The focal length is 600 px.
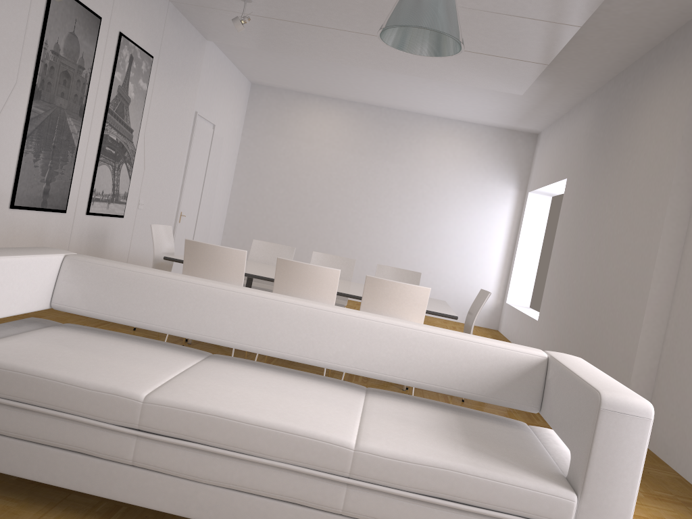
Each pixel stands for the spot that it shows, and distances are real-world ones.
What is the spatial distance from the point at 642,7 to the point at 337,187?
6.42 m

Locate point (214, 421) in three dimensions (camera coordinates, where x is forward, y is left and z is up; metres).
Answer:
(2.05, 0.45, -0.60)

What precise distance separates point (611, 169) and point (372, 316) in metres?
4.59

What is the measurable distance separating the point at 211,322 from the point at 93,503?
33.0 inches

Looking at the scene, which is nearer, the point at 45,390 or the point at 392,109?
the point at 45,390

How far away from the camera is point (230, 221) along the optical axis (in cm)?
1094

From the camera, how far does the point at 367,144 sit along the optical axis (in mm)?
10712

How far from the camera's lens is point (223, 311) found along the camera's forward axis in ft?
8.85

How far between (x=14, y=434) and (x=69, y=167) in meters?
3.69

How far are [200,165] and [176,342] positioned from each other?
14.7 ft

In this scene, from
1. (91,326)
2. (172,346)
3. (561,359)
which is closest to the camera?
(561,359)

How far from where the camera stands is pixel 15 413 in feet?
6.95

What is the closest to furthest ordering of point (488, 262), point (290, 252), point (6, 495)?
point (6, 495)
point (290, 252)
point (488, 262)

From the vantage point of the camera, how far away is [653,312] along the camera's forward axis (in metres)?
4.77

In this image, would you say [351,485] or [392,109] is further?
[392,109]

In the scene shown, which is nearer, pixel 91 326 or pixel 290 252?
pixel 91 326

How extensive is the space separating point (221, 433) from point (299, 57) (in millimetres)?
7283

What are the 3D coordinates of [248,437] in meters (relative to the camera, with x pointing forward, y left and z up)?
(2.04, 0.33, -0.65)

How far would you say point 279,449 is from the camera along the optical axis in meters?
2.03

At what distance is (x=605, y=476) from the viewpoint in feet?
6.41

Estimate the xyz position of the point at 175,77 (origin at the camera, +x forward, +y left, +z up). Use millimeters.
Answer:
(7173, 2043, 2030)

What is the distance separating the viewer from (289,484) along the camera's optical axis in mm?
2039

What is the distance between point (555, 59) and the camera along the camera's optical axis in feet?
21.6
